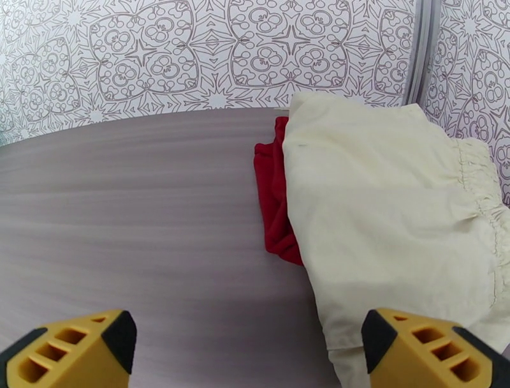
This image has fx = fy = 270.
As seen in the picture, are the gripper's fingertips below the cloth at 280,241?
yes
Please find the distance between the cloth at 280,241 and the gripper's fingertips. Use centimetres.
12.4 cm
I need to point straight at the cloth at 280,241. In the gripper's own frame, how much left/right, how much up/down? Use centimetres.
1.8 cm to the right / 4.4 cm down
